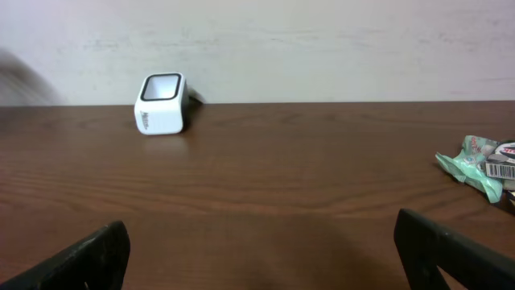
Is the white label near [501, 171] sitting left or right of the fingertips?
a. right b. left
a

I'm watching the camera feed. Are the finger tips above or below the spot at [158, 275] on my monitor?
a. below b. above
b

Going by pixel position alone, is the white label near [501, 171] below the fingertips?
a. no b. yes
a

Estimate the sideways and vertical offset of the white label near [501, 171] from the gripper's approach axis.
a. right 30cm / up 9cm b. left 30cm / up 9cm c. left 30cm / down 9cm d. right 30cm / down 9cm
d

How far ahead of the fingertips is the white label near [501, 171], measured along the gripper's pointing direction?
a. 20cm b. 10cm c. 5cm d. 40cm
a

